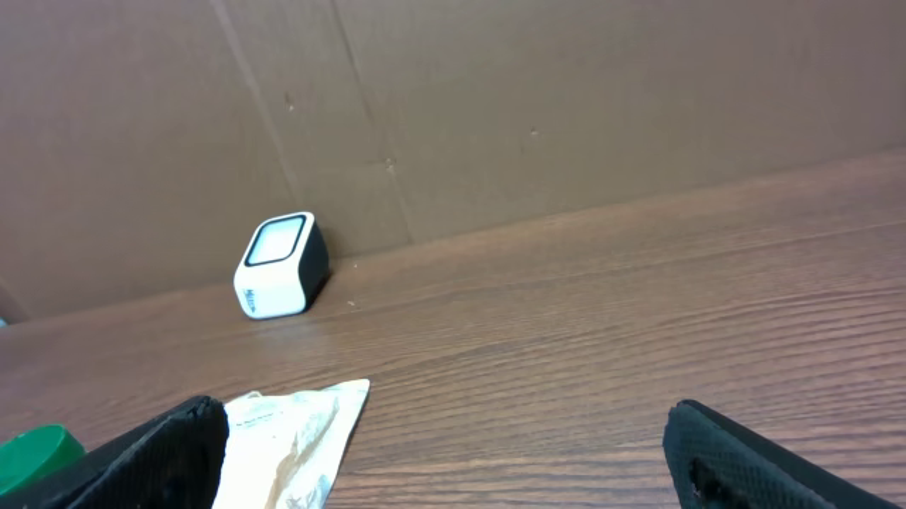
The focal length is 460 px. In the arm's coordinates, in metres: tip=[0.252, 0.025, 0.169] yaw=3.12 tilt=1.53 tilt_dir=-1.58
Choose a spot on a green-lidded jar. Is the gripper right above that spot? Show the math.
Green-lidded jar: pixel (46, 447)
Spot straight below the gripper: below the image
Gap right in the image ≈ -0.298 m
Gap up in the image ≈ 0.136 m
Image right, in the arm's axes = (cos(yaw), sin(yaw)) = (cos(3.12), sin(3.12)) = (-1.000, 0.022)
Image up, in the arm's axes = (-sin(yaw), cos(yaw)) = (-0.022, -1.000)
Move = gap right × image right + gap up × image up = -0.298 × (-1.000, 0.022) + 0.136 × (-0.022, -1.000) = (0.295, -0.143) m
New position = tip + move = (0.252, 0.025) + (0.295, -0.143) = (0.547, -0.118) m
Length of the move = √(0.295² + (-0.143)²) = 0.328 m
Lined up (within 0.02 m)? 0.328 ≥ 0.02, so no
